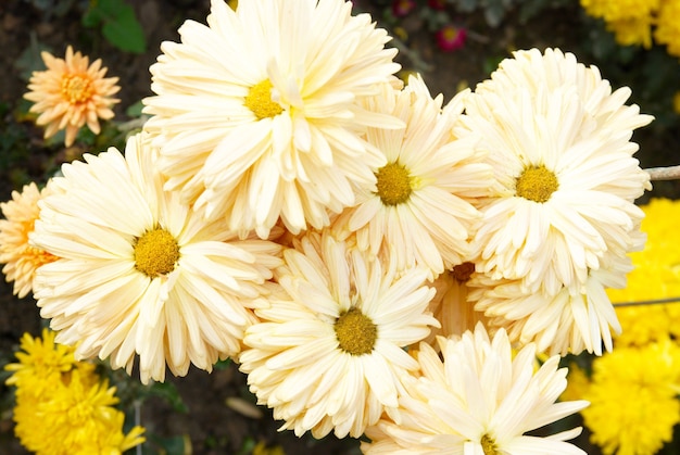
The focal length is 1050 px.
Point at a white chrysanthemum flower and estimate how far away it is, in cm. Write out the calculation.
Pixel: (143, 269)
Endpoints: (46, 198), (239, 341)
Span in pixels = sqrt((239 - 46)**2 + (341 - 198)**2) = 240 px
Physical span ~ 7.3 cm
Depth = focal length * physical span / span in pixels = 1050 * 7.3 / 240 = 31.9 cm
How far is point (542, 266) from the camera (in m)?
0.33
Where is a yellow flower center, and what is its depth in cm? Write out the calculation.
Pixel: (355, 332)
Endpoints: (347, 312), (366, 353)
Span in pixels = sqrt((366 - 347)**2 + (353 - 312)**2) = 45 px
Physical span ~ 1.4 cm
Depth = focal length * physical span / span in pixels = 1050 * 1.4 / 45 = 32.7 cm
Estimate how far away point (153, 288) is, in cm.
31.7
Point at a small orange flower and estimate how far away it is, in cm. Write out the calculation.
Pixel: (72, 95)
Endpoints: (25, 98), (120, 88)
Span in pixels = sqrt((120 - 25)**2 + (98 - 88)**2) = 96 px
Physical span ~ 3.9 cm
Depth = focal length * physical span / span in pixels = 1050 * 3.9 / 96 = 42.7 cm
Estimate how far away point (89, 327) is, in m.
0.32
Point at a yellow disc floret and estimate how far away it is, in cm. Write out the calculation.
Pixel: (155, 253)
Endpoints: (147, 275), (165, 230)
Span in pixels = sqrt((165 - 147)**2 + (275 - 230)**2) = 48 px
Physical span ~ 1.5 cm
Depth = focal length * physical span / span in pixels = 1050 * 1.5 / 48 = 32.8 cm
